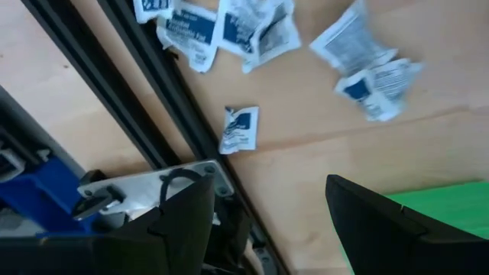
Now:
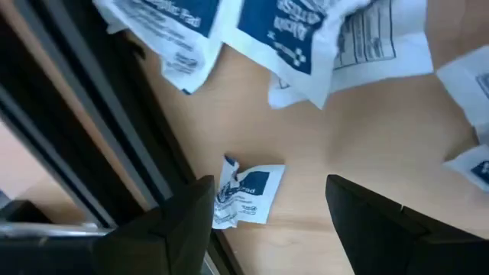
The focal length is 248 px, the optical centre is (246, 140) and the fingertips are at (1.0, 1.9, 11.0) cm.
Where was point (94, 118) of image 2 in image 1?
[159, 95]
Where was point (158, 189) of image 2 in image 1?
[197, 138]
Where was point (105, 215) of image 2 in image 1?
[159, 158]
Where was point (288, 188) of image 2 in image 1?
[263, 122]
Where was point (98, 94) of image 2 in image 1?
[163, 83]
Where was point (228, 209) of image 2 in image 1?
[232, 140]
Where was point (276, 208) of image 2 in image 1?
[259, 136]
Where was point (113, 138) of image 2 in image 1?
[171, 108]
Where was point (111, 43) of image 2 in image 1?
[164, 55]
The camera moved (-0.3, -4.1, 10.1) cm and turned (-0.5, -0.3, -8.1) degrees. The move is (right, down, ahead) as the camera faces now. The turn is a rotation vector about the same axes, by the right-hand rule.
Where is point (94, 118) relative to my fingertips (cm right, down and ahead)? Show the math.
Match in image 1: (159, 95)
Lens distortion: small
With the camera's turn undone = (159, 95) rotated by (0.5, 0.3, 8.1) degrees = (168, 81)
Shift in x = 168 − 94 = 74 px
Pixels from centre = 168 − 246 = -78 px
Depth = (focal length × move right − pixels from centre × move ahead) / shift = (248 × (-0.3) − (-78) × 10.1) / 74 = (-74.4 − (-787.8)) / 74 = 713.4 / 74 = 9.6 cm
Right of the camera = (x − centre x) × depth / focal length = (94 − 246) × 9.6 / 248 = -5.9 cm
Down from the camera = (y − centre y) × depth / focal length = (118 − 140) × 9.6 / 248 = -0.9 cm
Offset = (right, down, depth) − fingertips = (-5.9, -0.9, 9.6) − (1.0, 1.9, 11.0) = (-6.9, -2.8, -1.4) cm
Is that point where the fingertips would close? no
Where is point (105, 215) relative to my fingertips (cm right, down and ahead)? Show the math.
Match in image 1: (159, 158)
Lens distortion: small
With the camera's turn undone = (159, 158) rotated by (0.5, 0.3, 8.1) degrees = (159, 143)
Shift in y = 143 − 215 = -72 px
Pixels from centre = 143 − 140 = 3 px
Depth = (focal length × move down − pixels from centre × move ahead) / shift = (248 × (-4.1) − 3 × 10.1) / (-72) = (-1016.8 − 30.3) / (-72) = -1047.1 / (-72) = 14.5 cm
Right of the camera = (x − centre x) × depth / focal length = (105 − 246) × 14.5 / 248 = -8.2 cm
Down from the camera = (y − centre y) × depth / focal length = (215 − 140) × 14.5 / 248 = 4.4 cm
Offset = (right, down, depth) − fingertips = (-8.2, 4.4, 14.5) − (1.0, 1.9, 11.0) = (-9.2, 2.5, 3.5) cm
Is that point where the fingertips would close? no
